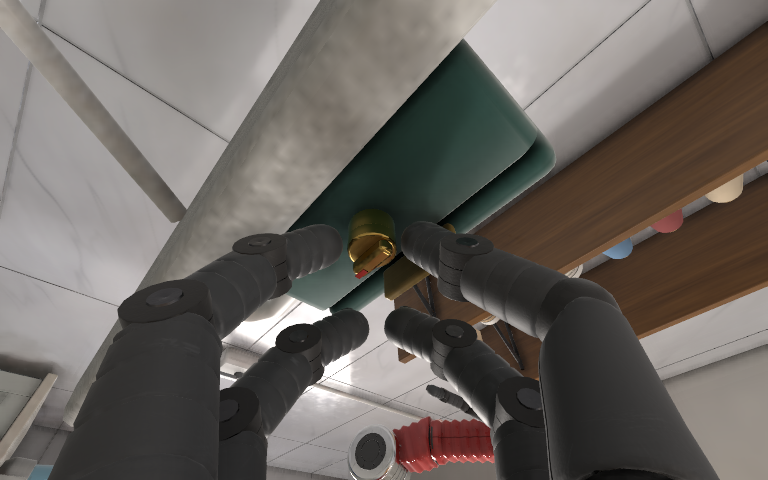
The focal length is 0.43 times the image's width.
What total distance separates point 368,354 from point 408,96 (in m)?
1.065

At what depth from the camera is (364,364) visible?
112.5cm

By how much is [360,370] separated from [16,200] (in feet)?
3.097

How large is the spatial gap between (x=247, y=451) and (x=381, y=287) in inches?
3.56

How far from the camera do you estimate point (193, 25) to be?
1.537 feet

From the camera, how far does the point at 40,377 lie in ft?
3.592

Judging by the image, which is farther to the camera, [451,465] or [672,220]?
[451,465]

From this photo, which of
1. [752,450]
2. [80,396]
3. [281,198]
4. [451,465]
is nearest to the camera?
[281,198]

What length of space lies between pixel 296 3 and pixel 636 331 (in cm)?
85.1

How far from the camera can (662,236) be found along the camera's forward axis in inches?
29.88

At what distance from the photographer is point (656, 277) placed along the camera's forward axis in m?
0.730

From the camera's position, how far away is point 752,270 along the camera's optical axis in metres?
0.620

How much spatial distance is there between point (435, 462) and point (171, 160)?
0.704m

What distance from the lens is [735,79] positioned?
486 mm

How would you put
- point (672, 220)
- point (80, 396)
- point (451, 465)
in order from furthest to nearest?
point (451, 465) → point (672, 220) → point (80, 396)

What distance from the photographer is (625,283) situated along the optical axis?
77.1 centimetres

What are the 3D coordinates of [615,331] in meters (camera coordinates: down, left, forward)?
(0.017, -0.043, 0.063)

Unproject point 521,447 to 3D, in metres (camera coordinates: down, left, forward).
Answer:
(0.050, -0.033, 0.083)

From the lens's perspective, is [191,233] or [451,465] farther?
[451,465]

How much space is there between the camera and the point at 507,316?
0.088m

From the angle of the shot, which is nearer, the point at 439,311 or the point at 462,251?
the point at 462,251

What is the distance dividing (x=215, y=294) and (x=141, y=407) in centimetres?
3.6

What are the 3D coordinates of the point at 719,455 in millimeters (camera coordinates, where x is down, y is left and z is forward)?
(693, -1079, 1107)
